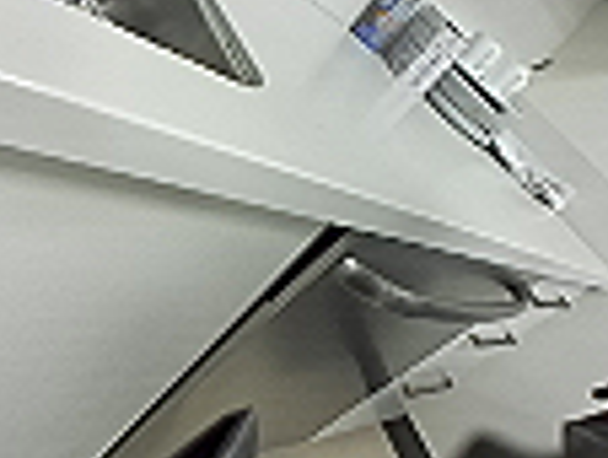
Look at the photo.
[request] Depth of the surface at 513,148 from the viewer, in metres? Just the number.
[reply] 1.217
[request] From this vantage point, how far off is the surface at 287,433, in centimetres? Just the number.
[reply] 118.2
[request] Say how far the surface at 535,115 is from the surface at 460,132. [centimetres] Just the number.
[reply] 46.9
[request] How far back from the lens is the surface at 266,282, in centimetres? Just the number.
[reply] 54.0
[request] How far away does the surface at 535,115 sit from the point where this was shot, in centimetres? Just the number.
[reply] 142.3
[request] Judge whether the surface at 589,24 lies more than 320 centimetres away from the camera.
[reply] No.
